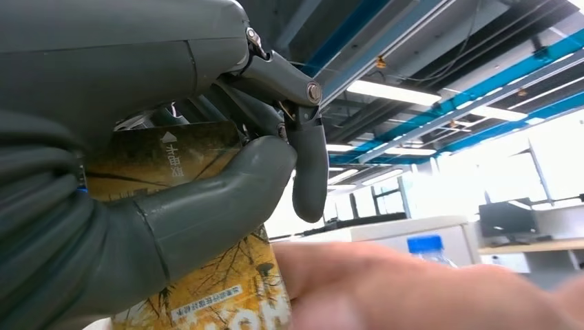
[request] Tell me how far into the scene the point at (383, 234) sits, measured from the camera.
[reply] 30.2 cm
